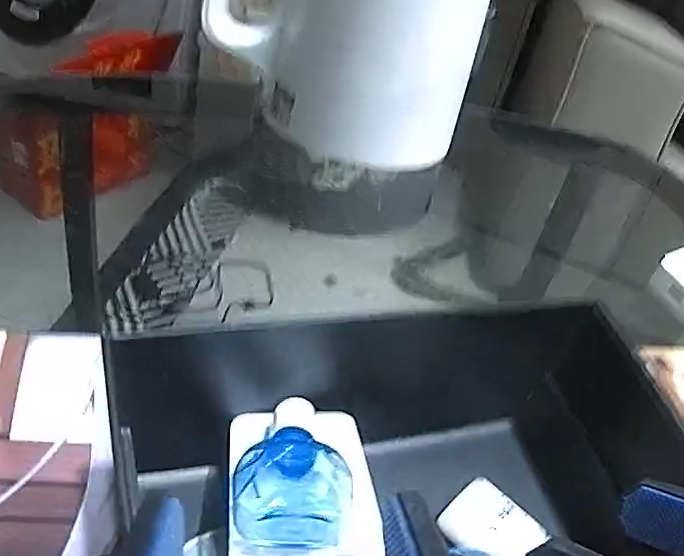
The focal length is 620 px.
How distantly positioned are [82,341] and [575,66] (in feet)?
2.519

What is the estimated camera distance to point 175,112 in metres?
0.422

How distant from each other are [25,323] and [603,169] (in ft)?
1.585

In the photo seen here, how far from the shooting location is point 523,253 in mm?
372

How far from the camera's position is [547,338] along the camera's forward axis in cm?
22.4

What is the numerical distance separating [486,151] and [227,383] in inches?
14.06

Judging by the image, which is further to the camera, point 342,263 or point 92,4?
point 92,4

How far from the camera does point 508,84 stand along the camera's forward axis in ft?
3.916

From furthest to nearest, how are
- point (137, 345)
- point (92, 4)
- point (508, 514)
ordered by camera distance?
point (92, 4)
point (508, 514)
point (137, 345)

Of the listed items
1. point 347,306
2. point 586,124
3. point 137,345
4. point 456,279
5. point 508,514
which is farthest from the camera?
point 586,124

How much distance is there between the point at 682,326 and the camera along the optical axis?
14.16 inches

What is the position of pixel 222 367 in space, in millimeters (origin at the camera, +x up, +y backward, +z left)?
(-26, -174, 34)

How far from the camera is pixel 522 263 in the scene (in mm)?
363

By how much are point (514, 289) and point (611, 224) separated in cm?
15.8

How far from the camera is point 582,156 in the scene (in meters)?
0.530

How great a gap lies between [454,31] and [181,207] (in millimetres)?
206

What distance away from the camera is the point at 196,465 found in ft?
0.661

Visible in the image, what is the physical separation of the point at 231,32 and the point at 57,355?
25.9 centimetres

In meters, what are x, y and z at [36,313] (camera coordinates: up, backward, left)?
(-0.014, -0.254, 0.138)

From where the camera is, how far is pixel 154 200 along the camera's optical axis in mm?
338

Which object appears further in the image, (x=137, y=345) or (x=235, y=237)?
(x=235, y=237)

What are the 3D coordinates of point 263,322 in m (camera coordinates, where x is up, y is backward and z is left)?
(-0.012, -0.170, 0.022)

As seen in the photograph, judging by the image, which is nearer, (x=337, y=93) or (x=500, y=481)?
(x=500, y=481)
